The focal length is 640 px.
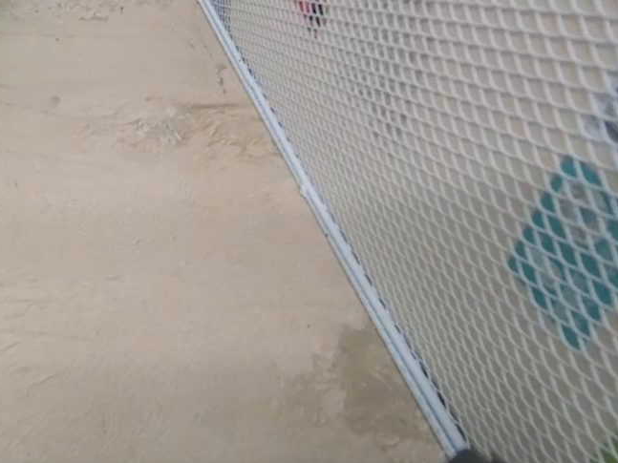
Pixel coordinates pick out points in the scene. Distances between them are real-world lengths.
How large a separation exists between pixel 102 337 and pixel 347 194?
0.10m

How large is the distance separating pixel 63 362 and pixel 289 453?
0.254ft

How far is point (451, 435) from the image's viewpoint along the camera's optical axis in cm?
22.7

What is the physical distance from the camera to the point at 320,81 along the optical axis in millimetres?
255

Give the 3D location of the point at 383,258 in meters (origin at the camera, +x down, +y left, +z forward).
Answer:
(0.007, -0.023, 0.240)

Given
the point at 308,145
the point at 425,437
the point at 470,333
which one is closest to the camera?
the point at 470,333

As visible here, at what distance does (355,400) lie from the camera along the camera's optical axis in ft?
0.76

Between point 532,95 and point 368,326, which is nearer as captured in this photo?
point 532,95

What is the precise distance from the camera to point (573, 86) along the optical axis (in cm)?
15.3

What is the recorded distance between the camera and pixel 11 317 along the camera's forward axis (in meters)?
0.22

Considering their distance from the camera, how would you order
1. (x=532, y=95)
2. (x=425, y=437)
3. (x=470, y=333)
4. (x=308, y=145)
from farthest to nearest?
(x=308, y=145), (x=425, y=437), (x=470, y=333), (x=532, y=95)

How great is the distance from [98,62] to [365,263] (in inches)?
6.82

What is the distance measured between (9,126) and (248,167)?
0.11m

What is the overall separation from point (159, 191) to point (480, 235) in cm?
13.6

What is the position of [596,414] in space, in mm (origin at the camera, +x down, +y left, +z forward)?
(36, -59, 169)

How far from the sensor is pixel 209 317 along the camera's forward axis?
23.8 cm

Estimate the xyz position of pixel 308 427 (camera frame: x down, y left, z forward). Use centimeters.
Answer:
(5.7, 0.3, 22.1)

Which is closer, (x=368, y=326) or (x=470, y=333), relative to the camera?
(x=470, y=333)

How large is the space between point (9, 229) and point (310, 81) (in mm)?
134

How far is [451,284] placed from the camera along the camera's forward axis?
0.21 meters

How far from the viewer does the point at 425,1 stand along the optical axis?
7.47 inches

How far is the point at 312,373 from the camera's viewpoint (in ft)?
0.77
